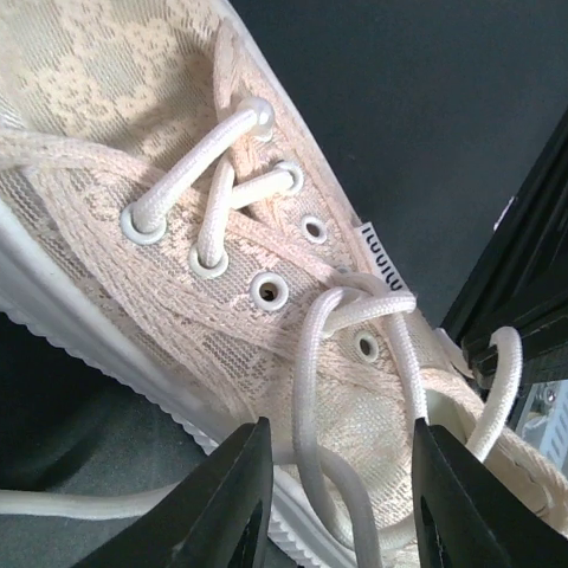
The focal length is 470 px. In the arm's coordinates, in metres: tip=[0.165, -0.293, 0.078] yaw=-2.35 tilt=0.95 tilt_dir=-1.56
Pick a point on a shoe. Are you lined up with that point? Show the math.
Shoe: at (156, 218)
Where the gripper would land, going straight down: (319, 444)
Offset right in the image ≈ -0.032 m
Offset up in the image ≈ 0.047 m
Image right, in the arm's axes = (cos(yaw), sin(yaw)) = (cos(-2.35), sin(-2.35)) = (-0.703, -0.711)
Image up, in the arm's axes = (-sin(yaw), cos(yaw)) = (0.711, -0.703)
Move = offset right × image right + offset up × image up = -0.032 × (-0.703, -0.711) + 0.047 × (0.711, -0.703) = (0.056, -0.010) m
Target = tip + move = (0.165, -0.293) + (0.056, -0.010) = (0.221, -0.303) m
Distance to move = √(0.056² + (-0.010)²) = 0.057 m
Lined up (within 0.02 m)? 0.057 ≥ 0.02, so no
